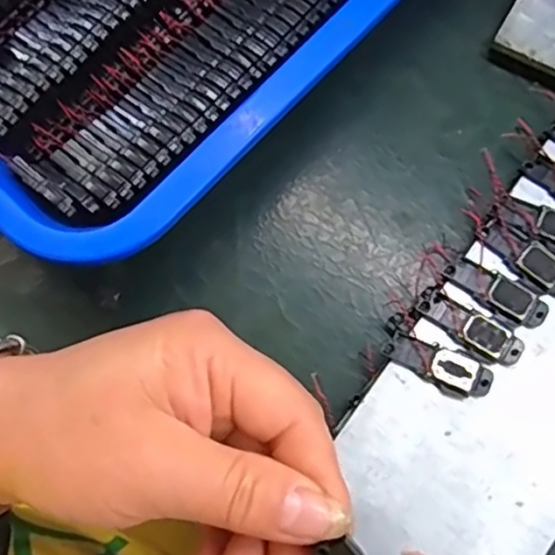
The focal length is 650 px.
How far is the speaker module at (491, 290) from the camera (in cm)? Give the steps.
Edge pixels: (446, 267), (546, 317)
Physical span ≈ 4.2 cm
Apparent span = √((546 − 446)² + (317 − 267)²) = 112 px
Depth = focal length × physical span / apparent span = 650 × 4.2 / 112 = 24.4 cm
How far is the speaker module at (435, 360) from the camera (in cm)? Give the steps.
Edge pixels: (390, 344), (490, 388)
Physical span ≈ 4.0 cm
Apparent span = √((490 − 390)² + (388 − 344)²) = 109 px
Depth = focal length × physical span / apparent span = 650 × 4.0 / 109 = 23.9 cm
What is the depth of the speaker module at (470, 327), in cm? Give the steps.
Edge pixels: (419, 297), (521, 355)
Physical span ≈ 4.4 cm
Apparent span = √((521 − 419)² + (355 − 297)²) = 117 px
Depth = focal length × physical span / apparent span = 650 × 4.4 / 117 = 24.4 cm
